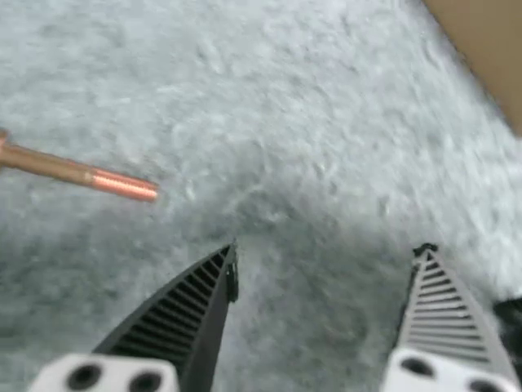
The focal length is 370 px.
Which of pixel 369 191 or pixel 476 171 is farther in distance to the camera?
pixel 476 171

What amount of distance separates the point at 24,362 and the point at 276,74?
18.3 centimetres

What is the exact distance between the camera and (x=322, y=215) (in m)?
0.195

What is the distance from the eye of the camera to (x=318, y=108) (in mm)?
215

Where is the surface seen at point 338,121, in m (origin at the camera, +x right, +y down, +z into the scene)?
(0.045, -0.043, 0.215)

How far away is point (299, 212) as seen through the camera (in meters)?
0.192

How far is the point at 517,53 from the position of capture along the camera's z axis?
0.746 feet

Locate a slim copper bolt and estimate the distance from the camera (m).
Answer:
(90, 175), 0.163 m

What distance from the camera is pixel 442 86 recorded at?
246 millimetres

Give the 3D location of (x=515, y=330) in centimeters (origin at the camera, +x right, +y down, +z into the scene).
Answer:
(13.8, 7.4, 20.0)

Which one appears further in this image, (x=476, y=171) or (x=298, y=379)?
(x=476, y=171)

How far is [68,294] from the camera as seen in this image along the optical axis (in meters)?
0.154

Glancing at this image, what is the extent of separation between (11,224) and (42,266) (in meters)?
0.022

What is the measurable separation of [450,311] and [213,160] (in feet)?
0.423

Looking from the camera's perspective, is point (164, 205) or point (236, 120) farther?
point (236, 120)

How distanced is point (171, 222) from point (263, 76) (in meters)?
0.099

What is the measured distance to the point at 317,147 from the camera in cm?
20.7

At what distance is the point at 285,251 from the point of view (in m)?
0.184
